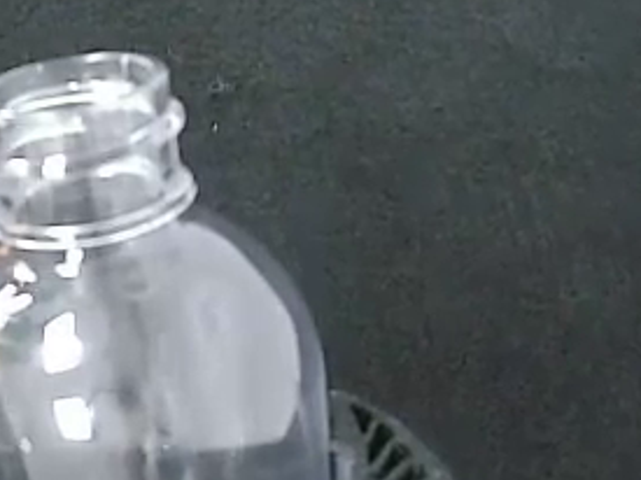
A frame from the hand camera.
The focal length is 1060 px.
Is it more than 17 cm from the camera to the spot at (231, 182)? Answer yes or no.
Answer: yes
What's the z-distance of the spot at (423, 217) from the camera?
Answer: roughly 26.2 cm
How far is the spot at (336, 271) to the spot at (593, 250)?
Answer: roughly 6.1 cm
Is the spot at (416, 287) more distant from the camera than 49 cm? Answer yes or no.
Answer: no
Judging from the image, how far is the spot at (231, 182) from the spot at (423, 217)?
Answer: roughly 4.7 cm
